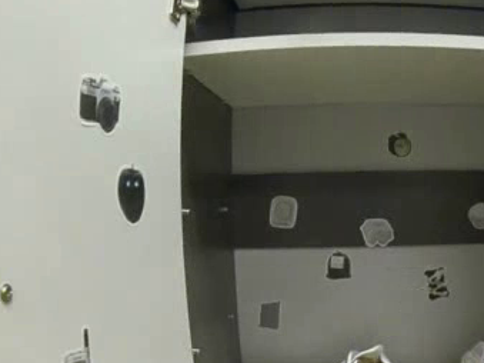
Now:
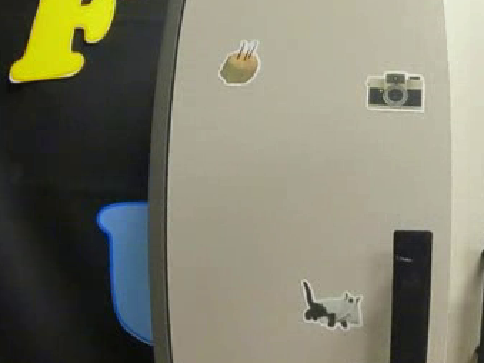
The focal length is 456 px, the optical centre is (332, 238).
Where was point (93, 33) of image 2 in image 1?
hidden
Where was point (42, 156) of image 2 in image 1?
hidden
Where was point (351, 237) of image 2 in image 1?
moved
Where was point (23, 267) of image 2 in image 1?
hidden
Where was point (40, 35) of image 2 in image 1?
hidden
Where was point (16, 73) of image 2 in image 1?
hidden
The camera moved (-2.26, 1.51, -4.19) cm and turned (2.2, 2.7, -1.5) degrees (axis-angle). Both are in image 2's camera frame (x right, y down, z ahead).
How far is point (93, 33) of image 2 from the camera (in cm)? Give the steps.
Same point in image 1: hidden, so can't triangulate
Depth by eye ~ 78.0 cm
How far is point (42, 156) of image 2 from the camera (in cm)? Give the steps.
Same point in image 1: hidden, so can't triangulate
Depth by eye ~ 77.4 cm
